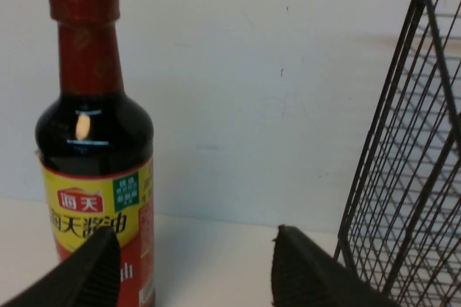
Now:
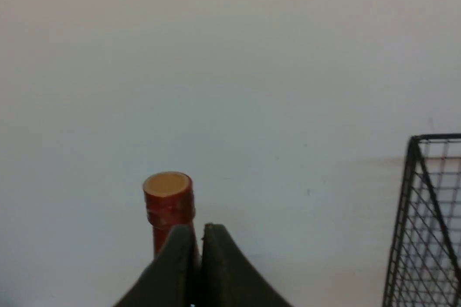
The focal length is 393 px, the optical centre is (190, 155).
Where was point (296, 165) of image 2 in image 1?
[274, 29]
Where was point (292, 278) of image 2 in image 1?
[252, 179]
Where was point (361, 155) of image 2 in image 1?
[353, 23]
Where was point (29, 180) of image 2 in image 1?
out of view
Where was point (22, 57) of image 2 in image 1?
out of view
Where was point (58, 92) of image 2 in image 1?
out of view
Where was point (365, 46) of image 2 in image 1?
out of view
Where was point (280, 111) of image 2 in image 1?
out of view
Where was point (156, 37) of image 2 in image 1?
out of view
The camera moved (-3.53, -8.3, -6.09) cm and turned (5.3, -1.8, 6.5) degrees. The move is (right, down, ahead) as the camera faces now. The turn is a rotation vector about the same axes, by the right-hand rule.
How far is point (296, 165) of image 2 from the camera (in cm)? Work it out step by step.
In image 1: (274, 29)
Lens distortion: small
With the camera's turn undone = (274, 29) rotated by (-5.3, 1.8, -6.5) degrees = (272, 58)
Parallax in y = 58 − 165 = -107 px
Pixels from centre = 58 − 155 = -97 px
Depth = (focal length × move down − pixels from centre × move ahead) / parallax = (393 × (-8.3) − (-97) × (-6.09)) / (-107) = (-3261.9 − 590.73) / (-107) = -3852.63 / (-107) = 36.0 cm
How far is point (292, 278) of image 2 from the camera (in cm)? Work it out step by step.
In image 1: (252, 179)
Lens distortion: small
With the camera's turn undone = (252, 179) rotated by (-5.3, 1.8, -6.5) degrees = (270, 208)
Parallax in y = 208 − 278 = -70 px
Pixels from centre = 208 − 155 = 53 px
Depth = (focal length × move down − pixels from centre × move ahead) / parallax = (393 × (-8.3) − 53 × (-6.09)) / (-70) = (-3261.9 − (-322.77)) / (-70) = -2939.13 / (-70) = 42.0 cm
